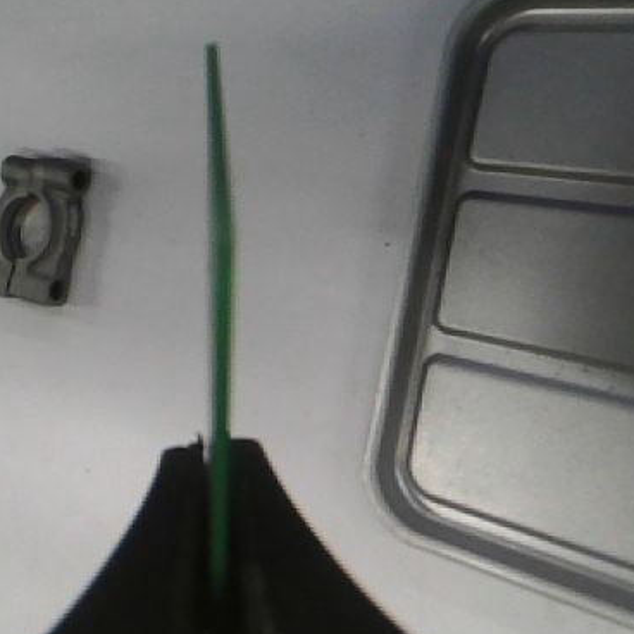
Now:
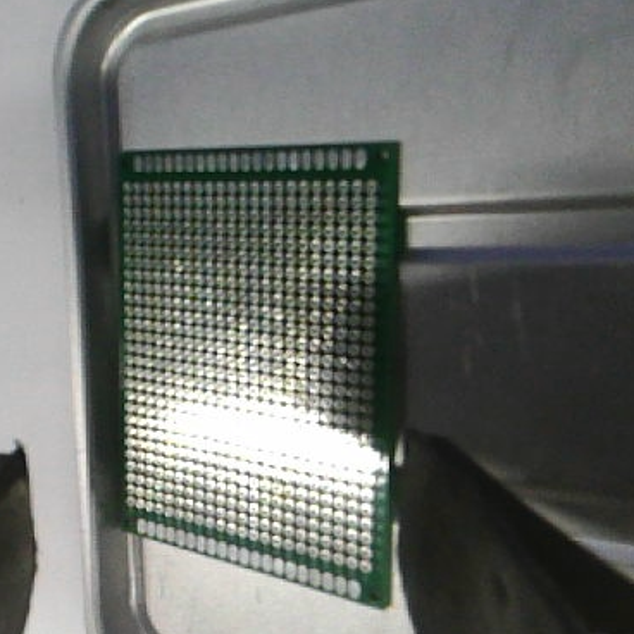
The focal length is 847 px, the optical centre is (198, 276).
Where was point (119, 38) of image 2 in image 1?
[504, 23]
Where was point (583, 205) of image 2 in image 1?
out of view
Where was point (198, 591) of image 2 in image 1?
[467, 457]
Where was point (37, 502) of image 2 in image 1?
[314, 374]
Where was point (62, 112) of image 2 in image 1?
[444, 70]
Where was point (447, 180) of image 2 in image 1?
out of view
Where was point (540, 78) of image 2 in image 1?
out of view
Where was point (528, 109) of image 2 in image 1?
out of view
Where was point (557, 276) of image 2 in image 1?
out of view
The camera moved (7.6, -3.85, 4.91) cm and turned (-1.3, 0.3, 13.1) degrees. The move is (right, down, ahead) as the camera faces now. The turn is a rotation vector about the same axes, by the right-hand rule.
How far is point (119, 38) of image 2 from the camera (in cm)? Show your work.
Same point in image 1: (504, 23)
Lens distortion: small
With the camera's turn undone = (504, 23) rotated by (1.3, -0.3, -13.1) degrees = (434, -60)
Parallax in x = 434 − 119 = 315 px
Pixels from centre = 434 − 198 = 236 px
Depth = (focal length × move right − pixels from centre × move ahead) / parallax = (847 × 7.6 − 236 × 4.91) / 315 = (6437.2 − 1158.76) / 315 = 5278.44 / 315 = 16.8 cm
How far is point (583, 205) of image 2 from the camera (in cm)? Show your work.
Same point in image 1: out of view, so can't triangulate
Depth by eye ≈ 12.4 cm
